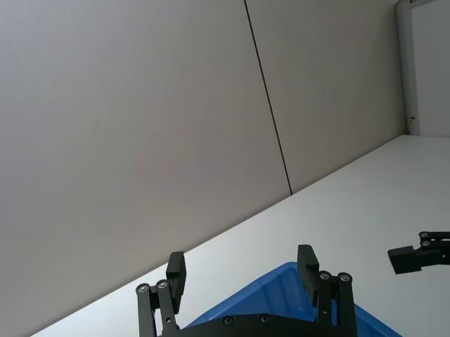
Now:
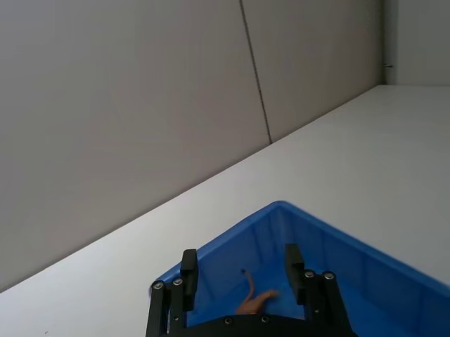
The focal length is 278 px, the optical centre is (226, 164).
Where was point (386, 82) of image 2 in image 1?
[409, 133]
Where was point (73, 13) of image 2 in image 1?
[114, 86]
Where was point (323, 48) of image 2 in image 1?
[342, 102]
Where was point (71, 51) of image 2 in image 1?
[110, 117]
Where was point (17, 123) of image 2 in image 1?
[60, 180]
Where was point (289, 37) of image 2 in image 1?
[307, 95]
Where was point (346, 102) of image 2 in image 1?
[368, 152]
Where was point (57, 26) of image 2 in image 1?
[100, 97]
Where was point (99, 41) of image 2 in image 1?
[134, 108]
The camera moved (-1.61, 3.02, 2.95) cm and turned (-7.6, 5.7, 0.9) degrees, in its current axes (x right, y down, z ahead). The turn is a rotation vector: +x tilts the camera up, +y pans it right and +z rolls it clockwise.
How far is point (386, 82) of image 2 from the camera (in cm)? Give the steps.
In image 1: (409, 133)
Lens distortion: small
Without the rotation = (409, 133) rotated by (7.6, -5.7, -0.9) degrees = (375, 95)
Shift in y = 95 − 82 = 13 px
Pixels from centre = 95 − 164 = -69 px
Depth = (focal length × move down − pixels from centre × move ahead) ÷ shift = (278 × 3.02 − (-69) × 2.95) ÷ 13 = (839.56 − (-203.55)) ÷ 13 = 1043.11 ÷ 13 = 80.2 cm
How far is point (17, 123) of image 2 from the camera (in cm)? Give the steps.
In image 1: (60, 180)
Lens distortion: small
Without the rotation = (60, 180) rotated by (7.6, -5.7, -0.9) degrees = (20, 146)
Shift in y = 146 − 123 = 23 px
Pixels from centre = 146 − 164 = -18 px
Depth = (focal length × move down − pixels from centre × move ahead) ÷ shift = (278 × 3.02 − (-18) × 2.95) ÷ 23 = (839.56 − (-53.1)) ÷ 23 = 892.66 ÷ 23 = 38.8 cm
